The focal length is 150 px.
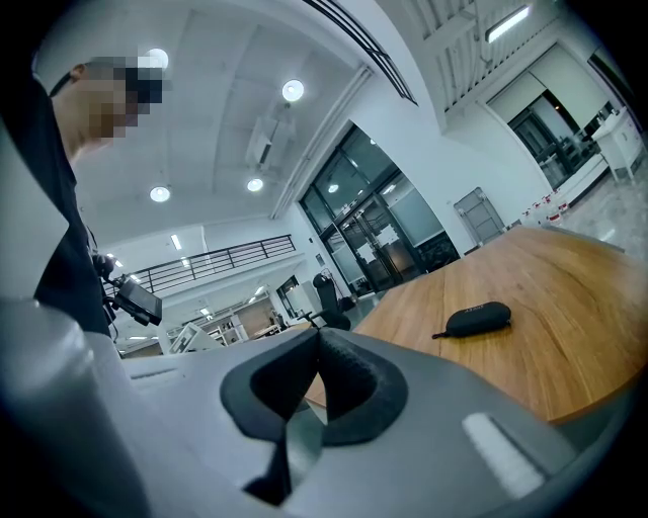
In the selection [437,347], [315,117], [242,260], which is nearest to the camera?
[437,347]

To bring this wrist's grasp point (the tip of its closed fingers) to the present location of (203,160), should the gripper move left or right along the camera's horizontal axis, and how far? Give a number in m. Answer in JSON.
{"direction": "left", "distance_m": 2.827}

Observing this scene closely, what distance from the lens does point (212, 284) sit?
3729 mm

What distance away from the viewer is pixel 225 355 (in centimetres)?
6.1

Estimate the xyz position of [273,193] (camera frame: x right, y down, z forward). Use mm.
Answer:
(-1659, -2159, 5126)

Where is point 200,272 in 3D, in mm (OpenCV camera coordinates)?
(-3347, 509, 3659)

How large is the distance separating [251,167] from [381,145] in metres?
3.433

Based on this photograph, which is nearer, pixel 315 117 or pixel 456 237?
pixel 456 237

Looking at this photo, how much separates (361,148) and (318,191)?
190.1cm

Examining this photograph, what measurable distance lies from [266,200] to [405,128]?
15.261 feet

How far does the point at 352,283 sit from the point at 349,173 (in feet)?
10.578

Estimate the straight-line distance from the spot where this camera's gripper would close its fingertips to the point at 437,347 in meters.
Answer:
0.381

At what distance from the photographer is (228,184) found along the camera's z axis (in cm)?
381.0

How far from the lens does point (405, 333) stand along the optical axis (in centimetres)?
44.3

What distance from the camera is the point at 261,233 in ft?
16.847

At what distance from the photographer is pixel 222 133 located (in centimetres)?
261.6

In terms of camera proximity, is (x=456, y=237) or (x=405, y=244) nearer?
(x=456, y=237)

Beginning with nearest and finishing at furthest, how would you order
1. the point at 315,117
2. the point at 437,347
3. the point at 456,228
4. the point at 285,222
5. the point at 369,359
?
1. the point at 369,359
2. the point at 437,347
3. the point at 456,228
4. the point at 315,117
5. the point at 285,222

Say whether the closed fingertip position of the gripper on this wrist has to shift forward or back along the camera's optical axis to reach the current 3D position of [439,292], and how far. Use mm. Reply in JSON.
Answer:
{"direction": "forward", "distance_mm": 446}

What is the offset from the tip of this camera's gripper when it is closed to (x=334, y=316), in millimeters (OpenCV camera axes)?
(168, 661, 1595)

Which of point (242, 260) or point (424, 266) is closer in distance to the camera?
point (424, 266)

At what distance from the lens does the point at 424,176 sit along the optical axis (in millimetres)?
2507

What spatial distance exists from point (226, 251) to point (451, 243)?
18.786 ft

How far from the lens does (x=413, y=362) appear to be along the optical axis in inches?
2.21

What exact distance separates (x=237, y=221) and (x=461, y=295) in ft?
18.640

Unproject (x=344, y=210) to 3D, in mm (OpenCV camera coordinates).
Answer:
(682, -1240, 4244)

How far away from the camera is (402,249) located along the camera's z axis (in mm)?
3376
